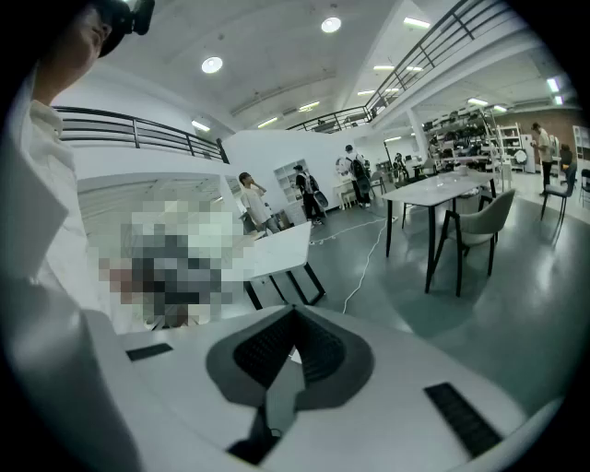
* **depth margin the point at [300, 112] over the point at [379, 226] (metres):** 3.35
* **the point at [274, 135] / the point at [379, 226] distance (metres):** 3.83
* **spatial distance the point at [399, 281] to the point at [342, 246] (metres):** 1.06
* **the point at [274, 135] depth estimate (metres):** 3.61
